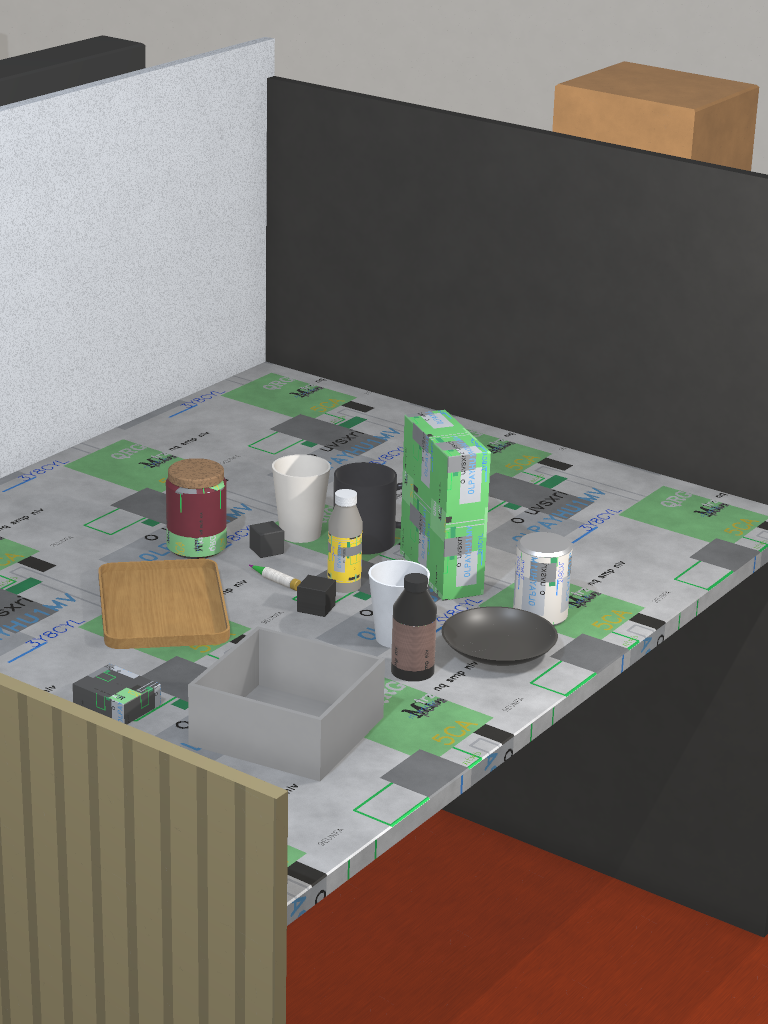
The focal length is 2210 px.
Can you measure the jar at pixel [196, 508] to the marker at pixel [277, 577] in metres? Roughly 0.15 metres
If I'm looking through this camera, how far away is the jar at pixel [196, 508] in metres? Roughly 3.09 metres
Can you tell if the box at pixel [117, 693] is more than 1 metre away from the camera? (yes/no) Yes
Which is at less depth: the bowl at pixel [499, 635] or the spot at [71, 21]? The bowl at pixel [499, 635]
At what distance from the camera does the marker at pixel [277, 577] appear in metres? Roughly 3.05 metres
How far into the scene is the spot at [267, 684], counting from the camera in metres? Roughly 2.79 metres
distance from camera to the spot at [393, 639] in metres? Roughly 2.81 metres
